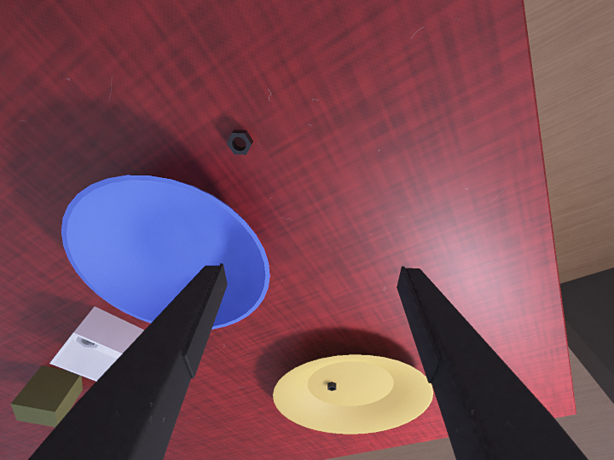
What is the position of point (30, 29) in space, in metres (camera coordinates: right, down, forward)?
(-0.141, -0.102, 0.148)

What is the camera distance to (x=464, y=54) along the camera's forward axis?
14.9 cm

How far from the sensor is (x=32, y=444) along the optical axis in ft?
1.51

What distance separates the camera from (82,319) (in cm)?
28.0

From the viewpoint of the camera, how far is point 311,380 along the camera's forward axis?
1.064 feet

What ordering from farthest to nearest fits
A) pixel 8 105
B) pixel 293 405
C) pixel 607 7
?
pixel 607 7 > pixel 293 405 > pixel 8 105

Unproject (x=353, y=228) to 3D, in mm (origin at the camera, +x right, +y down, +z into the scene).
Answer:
(34, -1, 212)

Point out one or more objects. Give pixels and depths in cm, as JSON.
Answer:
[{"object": "nut", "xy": [237, 148], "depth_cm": 17.6}, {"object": "tray", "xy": [101, 334], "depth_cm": 25.9}, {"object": "block", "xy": [47, 396], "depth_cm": 31.0}, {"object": "bowl", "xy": [161, 245], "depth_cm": 22.1}, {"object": "plate", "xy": [356, 394], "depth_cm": 34.0}]

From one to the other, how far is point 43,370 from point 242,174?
1.133ft

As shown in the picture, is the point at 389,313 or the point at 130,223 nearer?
the point at 130,223

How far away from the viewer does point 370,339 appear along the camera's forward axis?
286mm

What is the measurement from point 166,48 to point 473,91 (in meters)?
0.17

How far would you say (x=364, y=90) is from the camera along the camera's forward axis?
160mm

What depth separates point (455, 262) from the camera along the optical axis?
228 mm

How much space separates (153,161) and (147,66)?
0.180 ft

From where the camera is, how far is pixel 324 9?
0.461 ft

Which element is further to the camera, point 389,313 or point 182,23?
point 389,313

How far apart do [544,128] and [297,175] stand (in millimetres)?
1069
